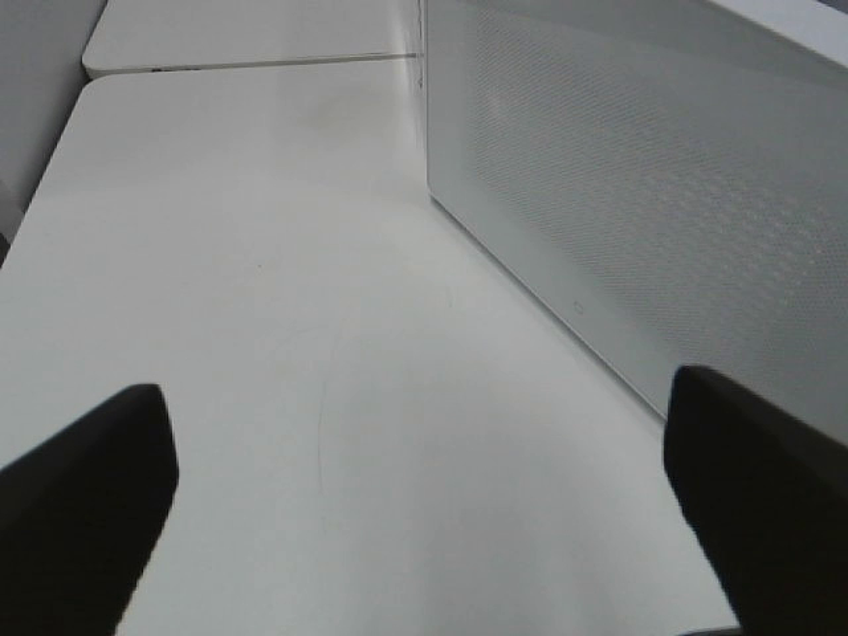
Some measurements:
Per the wrist feed, pointing the jaws at the microwave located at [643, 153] needs a move up.
With respect to the gripper tips, the lateral displacement of the microwave is 11 cm right.
The forward distance from the fingertips along the gripper's pointing direction to the microwave is 22 cm.
